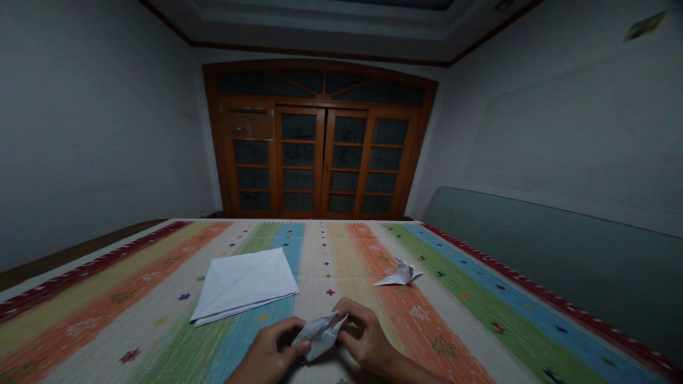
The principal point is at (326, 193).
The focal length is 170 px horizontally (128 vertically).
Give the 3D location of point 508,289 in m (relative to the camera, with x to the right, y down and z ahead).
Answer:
(0.522, 0.367, 0.476)

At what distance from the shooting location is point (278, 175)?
7.448 ft

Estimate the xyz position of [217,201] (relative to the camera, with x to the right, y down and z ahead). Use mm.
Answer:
(-1553, 161, 2350)

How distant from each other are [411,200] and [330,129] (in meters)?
1.72

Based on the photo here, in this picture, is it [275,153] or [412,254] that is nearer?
[412,254]

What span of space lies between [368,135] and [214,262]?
6.936ft

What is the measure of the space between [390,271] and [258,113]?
2.26m

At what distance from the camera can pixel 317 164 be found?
2204 mm

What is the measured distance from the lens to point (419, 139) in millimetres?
2074

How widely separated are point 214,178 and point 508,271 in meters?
2.73

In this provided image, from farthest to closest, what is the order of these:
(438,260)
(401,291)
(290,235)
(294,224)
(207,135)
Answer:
(207,135), (294,224), (290,235), (438,260), (401,291)

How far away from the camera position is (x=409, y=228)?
2.855ft

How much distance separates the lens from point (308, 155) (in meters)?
2.17

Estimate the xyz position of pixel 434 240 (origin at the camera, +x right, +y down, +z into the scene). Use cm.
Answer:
(48.5, 28.4, 74.8)

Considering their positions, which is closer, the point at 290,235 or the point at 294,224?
the point at 290,235

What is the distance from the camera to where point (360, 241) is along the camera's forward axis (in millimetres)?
703

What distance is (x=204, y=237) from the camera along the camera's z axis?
2.232 ft

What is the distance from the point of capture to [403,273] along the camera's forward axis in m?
0.47

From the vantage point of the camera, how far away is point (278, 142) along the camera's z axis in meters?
2.07

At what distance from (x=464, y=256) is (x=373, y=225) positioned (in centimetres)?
38.5

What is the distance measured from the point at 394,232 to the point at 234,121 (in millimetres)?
2208

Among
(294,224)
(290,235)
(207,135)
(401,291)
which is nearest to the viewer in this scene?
(401,291)

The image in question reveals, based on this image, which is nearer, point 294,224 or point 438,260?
point 438,260
